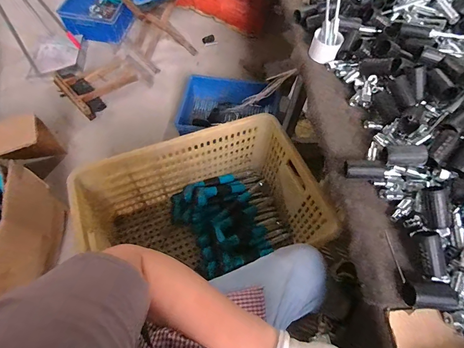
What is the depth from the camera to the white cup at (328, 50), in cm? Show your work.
Edges: (337, 32), (327, 62)
Real size across the view: about 7.4 cm
Size in pixels = sqrt((337 - 327)^2 + (62 - 32)^2) = 32 px
Focal length: about 280 px
Distance from the camera = focal length * real size / size in pixels = 280 * 7.4 / 32 = 64.8 cm
